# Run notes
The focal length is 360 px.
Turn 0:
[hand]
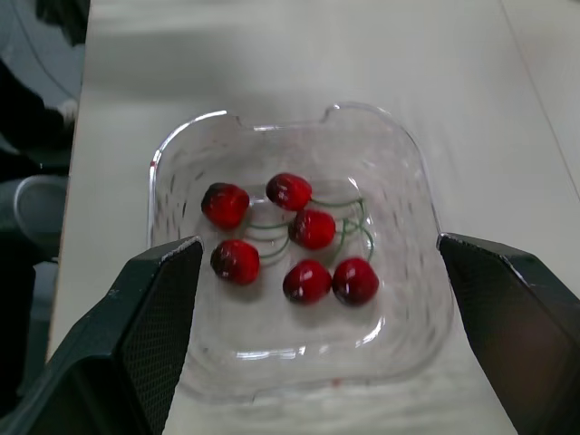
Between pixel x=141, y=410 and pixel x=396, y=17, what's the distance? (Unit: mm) 370 millimeters.
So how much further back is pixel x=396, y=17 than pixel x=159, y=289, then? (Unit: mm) 261 millimeters.
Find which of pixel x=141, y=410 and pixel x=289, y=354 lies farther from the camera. Pixel x=289, y=354.
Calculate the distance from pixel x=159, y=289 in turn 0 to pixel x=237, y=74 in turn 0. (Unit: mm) 272 millimeters.
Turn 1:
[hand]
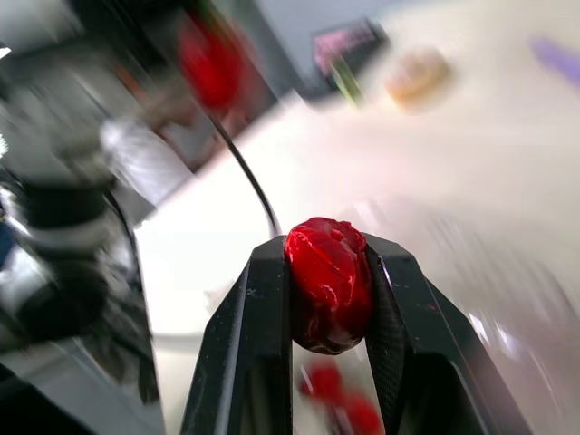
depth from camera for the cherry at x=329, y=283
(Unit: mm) 70 millimeters.
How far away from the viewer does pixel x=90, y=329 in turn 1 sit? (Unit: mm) 270 millimeters.
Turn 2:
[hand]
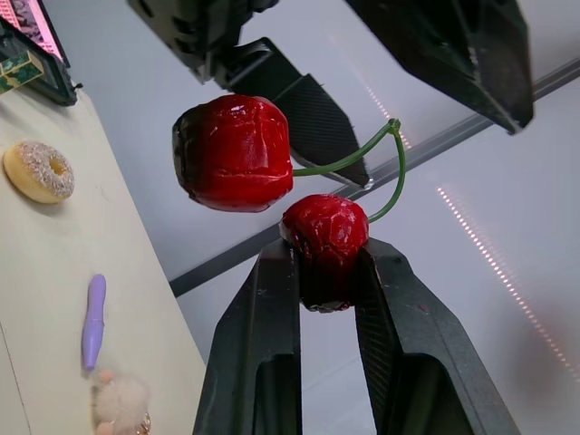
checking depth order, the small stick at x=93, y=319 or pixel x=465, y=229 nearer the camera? The small stick at x=93, y=319.
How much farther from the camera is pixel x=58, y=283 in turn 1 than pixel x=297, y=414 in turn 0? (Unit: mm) 33 millimeters.
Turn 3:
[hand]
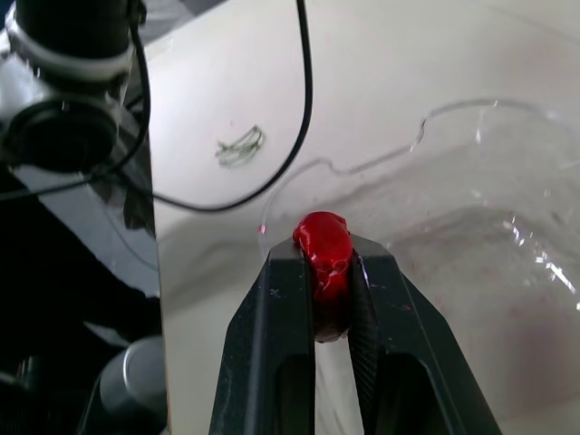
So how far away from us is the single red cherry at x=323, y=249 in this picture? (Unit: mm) 78 millimeters.
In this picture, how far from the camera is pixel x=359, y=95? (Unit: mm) 337 millimeters.
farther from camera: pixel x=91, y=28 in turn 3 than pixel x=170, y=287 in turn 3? No.
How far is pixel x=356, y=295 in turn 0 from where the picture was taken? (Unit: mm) 218 millimeters.
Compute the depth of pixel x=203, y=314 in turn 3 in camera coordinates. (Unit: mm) 260 millimeters.
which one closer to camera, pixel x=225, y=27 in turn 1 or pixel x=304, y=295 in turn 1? Pixel x=304, y=295 in turn 1.
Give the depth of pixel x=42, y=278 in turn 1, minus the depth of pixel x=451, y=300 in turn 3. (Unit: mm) 46 millimeters.
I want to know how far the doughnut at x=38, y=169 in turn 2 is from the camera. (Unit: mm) 383 millimeters.
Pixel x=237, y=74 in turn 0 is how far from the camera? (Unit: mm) 303 millimeters.
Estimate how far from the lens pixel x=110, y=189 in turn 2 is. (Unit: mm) 619 millimeters.
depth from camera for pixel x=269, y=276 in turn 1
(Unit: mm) 69 millimeters.
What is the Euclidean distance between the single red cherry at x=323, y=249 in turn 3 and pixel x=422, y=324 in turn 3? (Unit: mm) 25 millimeters.
